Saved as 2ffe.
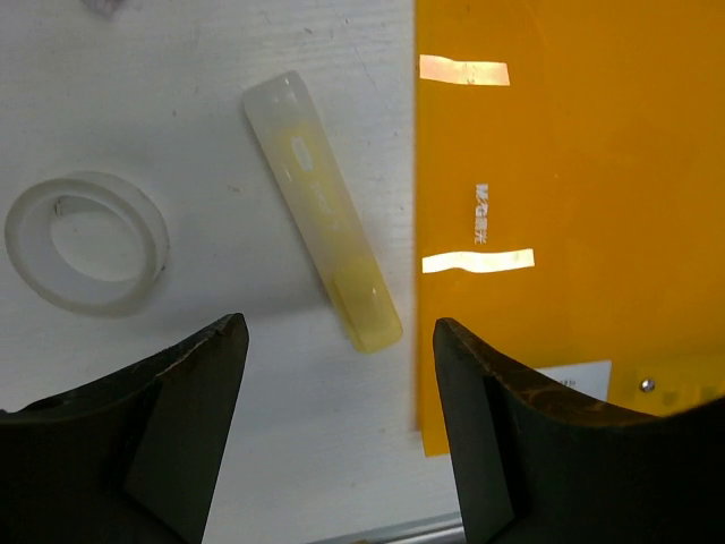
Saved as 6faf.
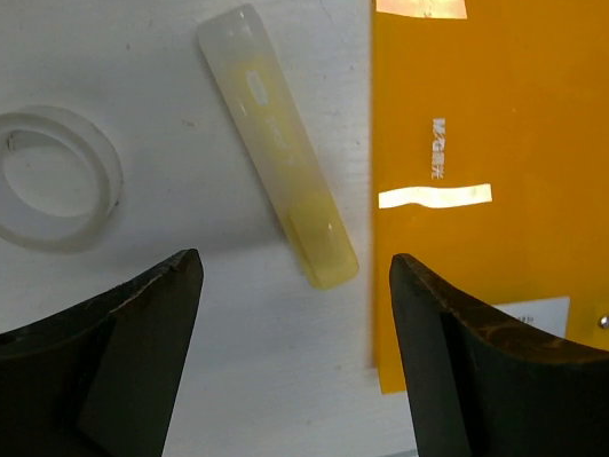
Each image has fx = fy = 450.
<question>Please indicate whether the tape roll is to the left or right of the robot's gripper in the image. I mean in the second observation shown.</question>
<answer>left</answer>
